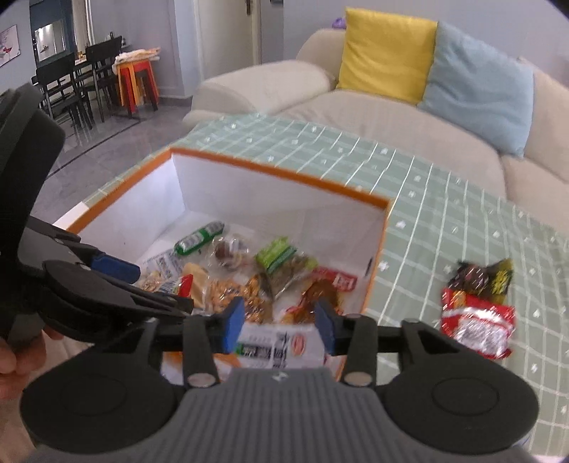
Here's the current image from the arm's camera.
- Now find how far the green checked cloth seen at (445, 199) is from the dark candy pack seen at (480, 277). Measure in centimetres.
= 21.1
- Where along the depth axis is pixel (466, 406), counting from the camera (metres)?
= 0.039
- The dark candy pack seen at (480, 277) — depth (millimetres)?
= 274
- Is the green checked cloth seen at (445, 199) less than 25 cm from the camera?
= No
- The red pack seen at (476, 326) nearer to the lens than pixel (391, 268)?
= Yes
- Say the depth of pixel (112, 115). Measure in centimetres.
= 210.2
